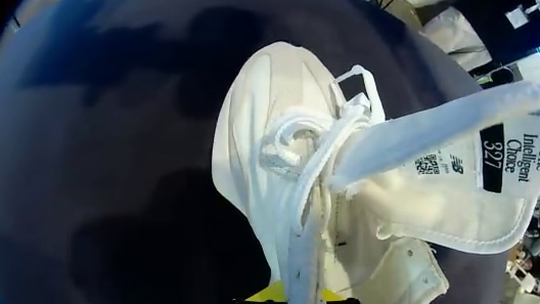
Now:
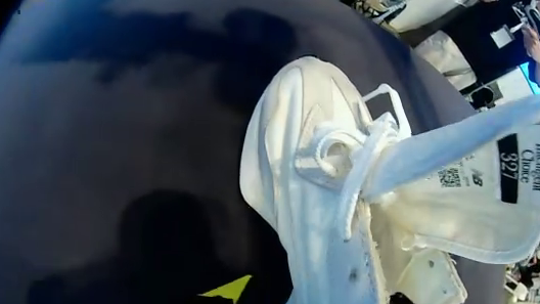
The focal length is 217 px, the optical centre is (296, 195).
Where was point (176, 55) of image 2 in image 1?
[155, 65]
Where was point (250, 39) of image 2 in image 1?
[224, 38]
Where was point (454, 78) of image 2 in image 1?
[466, 56]
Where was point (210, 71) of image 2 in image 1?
[184, 76]
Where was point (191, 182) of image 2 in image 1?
[169, 180]
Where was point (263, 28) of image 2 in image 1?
[239, 23]
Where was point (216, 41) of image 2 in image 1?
[191, 45]
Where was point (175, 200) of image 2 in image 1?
[156, 195]
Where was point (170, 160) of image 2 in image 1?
[152, 162]
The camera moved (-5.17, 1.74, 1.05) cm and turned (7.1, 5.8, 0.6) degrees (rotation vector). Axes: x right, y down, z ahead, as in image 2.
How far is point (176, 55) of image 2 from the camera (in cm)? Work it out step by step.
Match in image 1: (155, 65)
Lens distortion: too large to triangulate
Depth ≈ 15.1 cm
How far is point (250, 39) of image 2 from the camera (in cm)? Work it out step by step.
Match in image 1: (224, 38)
Lens distortion: too large to triangulate
Depth ≈ 18.8 cm
